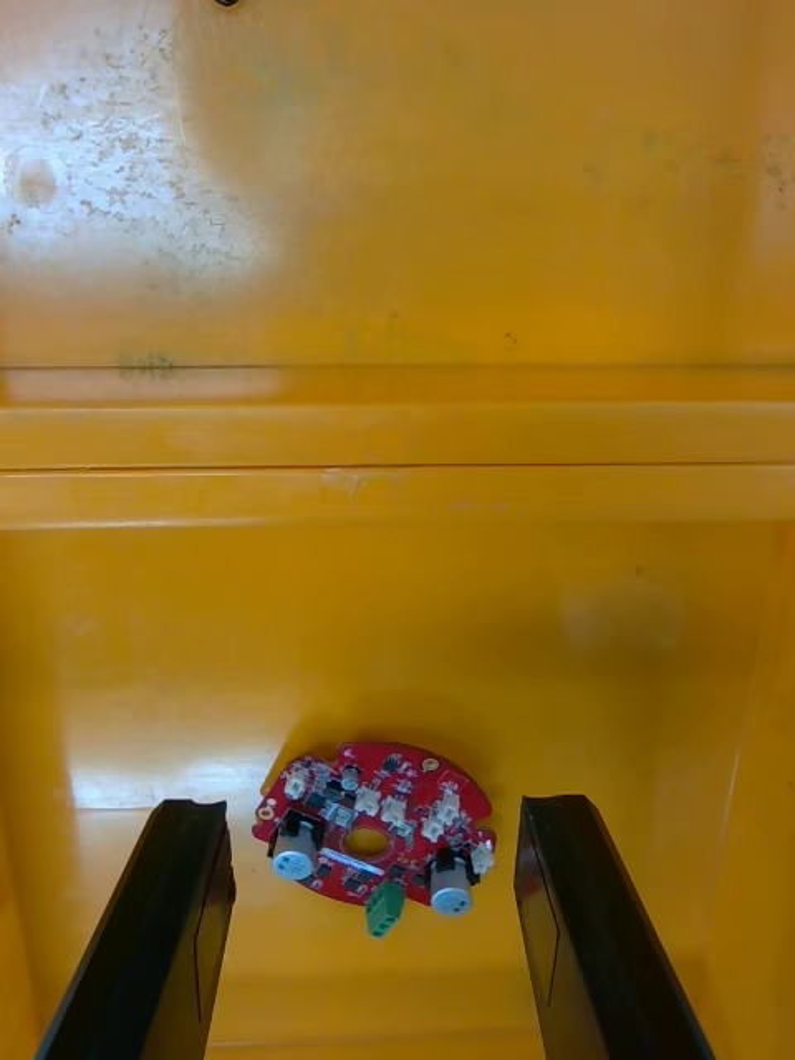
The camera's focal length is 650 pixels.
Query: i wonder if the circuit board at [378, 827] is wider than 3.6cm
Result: Yes
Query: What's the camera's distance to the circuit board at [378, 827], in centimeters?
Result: 25.3cm
